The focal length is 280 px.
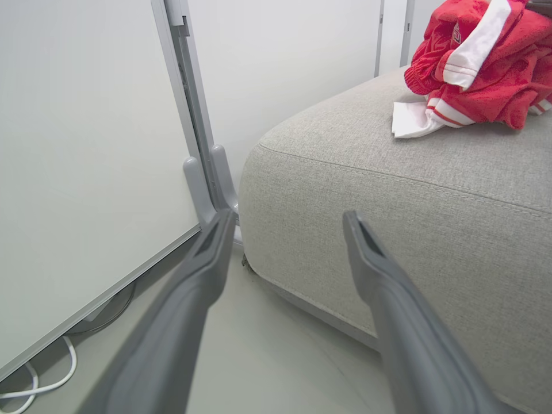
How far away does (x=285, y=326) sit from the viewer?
536 mm

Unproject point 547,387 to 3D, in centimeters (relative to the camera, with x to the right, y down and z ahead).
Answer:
(25.7, 17.4, 24.0)

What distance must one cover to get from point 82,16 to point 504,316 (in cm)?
63.7

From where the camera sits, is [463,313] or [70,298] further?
[70,298]

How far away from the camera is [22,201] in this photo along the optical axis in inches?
16.22

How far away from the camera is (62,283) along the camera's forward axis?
0.486m

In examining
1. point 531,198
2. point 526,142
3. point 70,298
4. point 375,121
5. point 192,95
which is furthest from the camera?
point 192,95

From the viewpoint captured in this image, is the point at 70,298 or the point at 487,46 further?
the point at 70,298

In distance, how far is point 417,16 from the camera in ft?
3.529

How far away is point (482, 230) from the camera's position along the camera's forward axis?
0.233m

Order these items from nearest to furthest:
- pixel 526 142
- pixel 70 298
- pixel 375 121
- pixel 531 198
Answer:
pixel 531 198
pixel 526 142
pixel 375 121
pixel 70 298

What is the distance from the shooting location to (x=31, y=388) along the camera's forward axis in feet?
1.603

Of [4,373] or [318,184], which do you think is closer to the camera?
[318,184]

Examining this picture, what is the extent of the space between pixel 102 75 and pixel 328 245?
0.434m

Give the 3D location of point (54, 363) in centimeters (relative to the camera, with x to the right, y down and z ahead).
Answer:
(-39.6, 28.2, 52.4)

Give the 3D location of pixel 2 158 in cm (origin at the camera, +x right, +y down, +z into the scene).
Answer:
(-36.1, -6.3, 38.1)

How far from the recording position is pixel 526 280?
21.8cm

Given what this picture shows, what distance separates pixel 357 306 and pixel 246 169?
249 mm

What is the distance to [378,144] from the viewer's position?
0.314 m

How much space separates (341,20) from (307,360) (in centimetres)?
107.7

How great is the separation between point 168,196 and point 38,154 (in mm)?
234

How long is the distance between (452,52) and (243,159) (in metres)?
0.585

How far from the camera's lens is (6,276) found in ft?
1.375
